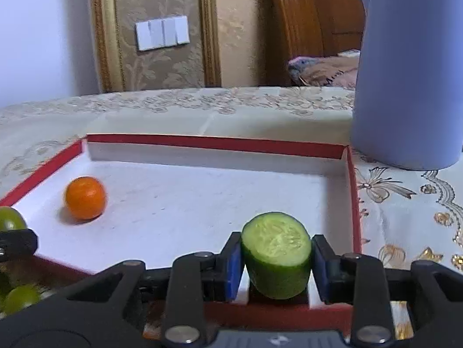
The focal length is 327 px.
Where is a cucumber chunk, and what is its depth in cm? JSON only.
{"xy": [277, 256], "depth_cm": 12.3}
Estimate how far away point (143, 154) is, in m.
0.353
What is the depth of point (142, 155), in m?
0.354
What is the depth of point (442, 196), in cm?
29.3
